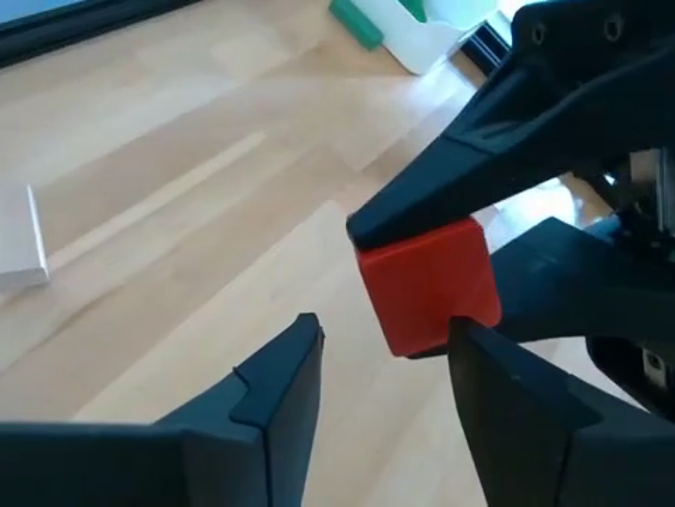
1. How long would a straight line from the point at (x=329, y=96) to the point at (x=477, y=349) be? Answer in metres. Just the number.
0.465
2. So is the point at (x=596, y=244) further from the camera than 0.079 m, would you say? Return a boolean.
True
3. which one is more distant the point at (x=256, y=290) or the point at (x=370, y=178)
point at (x=370, y=178)
